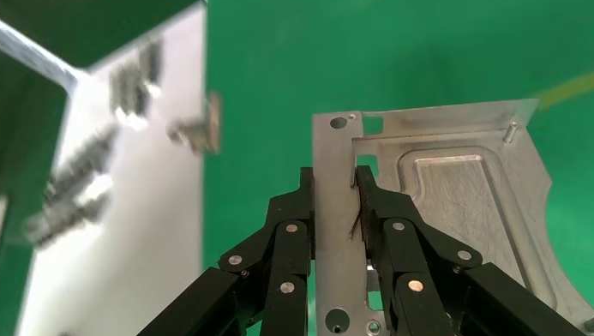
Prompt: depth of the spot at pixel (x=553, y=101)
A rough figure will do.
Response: Approx. 25 centimeters

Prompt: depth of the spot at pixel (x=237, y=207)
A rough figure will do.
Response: Approx. 34 centimeters

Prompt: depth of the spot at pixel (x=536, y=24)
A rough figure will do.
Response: Approx. 27 centimeters

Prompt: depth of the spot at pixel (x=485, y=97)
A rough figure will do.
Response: Approx. 27 centimeters

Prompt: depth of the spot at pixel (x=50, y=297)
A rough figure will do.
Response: Approx. 57 centimeters

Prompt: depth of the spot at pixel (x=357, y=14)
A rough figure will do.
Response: Approx. 36 centimeters

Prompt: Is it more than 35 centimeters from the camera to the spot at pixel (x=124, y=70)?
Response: Yes

